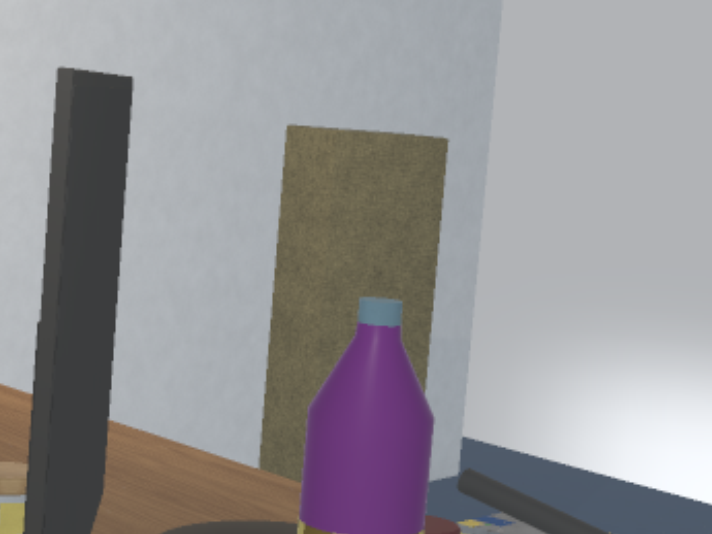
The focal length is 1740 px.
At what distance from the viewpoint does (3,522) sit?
1.414m

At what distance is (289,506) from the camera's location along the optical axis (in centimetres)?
190.0

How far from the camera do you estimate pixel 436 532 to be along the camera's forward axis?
1399mm

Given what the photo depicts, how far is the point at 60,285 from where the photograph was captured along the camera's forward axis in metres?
0.911

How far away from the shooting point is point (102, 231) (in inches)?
47.48

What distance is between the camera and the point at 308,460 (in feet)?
3.902

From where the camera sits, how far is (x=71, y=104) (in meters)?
0.895

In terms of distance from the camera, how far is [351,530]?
116.7 centimetres

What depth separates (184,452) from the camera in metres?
2.134
